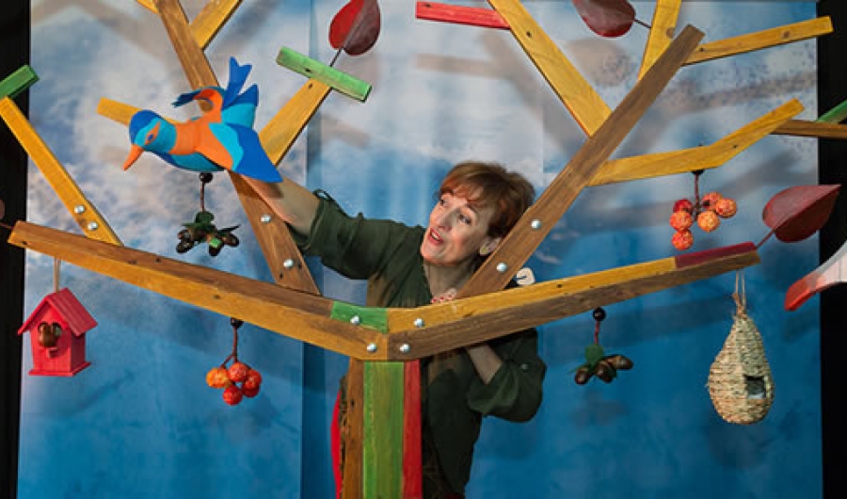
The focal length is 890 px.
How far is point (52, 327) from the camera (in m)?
1.601
